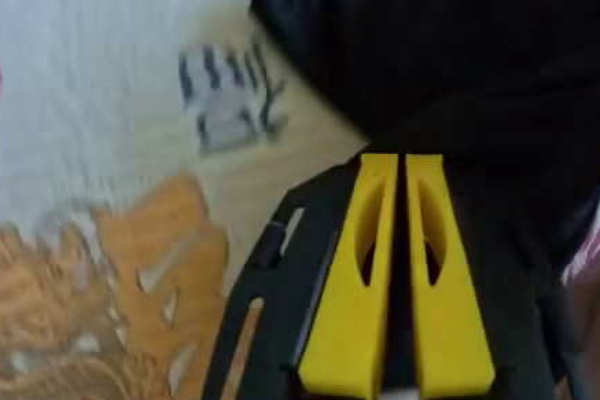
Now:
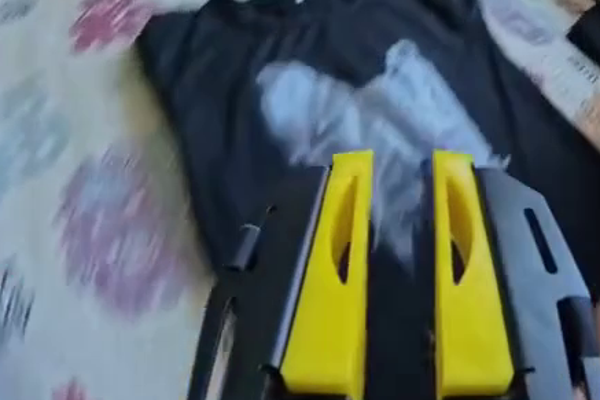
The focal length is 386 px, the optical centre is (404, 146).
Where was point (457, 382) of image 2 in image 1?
on the gripper
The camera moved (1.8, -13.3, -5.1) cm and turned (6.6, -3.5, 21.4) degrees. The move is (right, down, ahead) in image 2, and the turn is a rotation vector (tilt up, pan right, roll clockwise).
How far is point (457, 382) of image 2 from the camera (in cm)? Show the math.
Same point in image 1: it moves with the camera, so can't triangulate
Depth ≈ 6.1 cm
